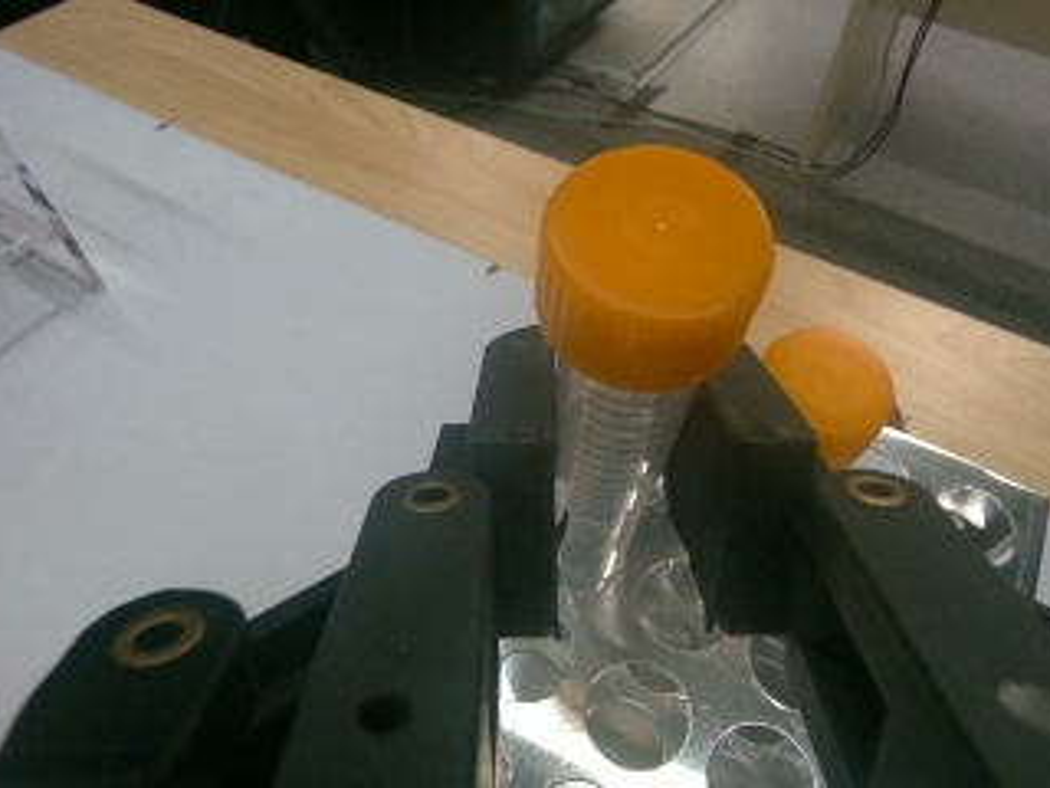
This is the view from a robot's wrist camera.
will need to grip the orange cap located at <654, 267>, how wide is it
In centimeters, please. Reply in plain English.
The estimated width of the orange cap located at <654, 267> is 1.8 centimeters.
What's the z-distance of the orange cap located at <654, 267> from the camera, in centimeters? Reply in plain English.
From the lens, the orange cap located at <654, 267> is about 5.6 centimeters away.
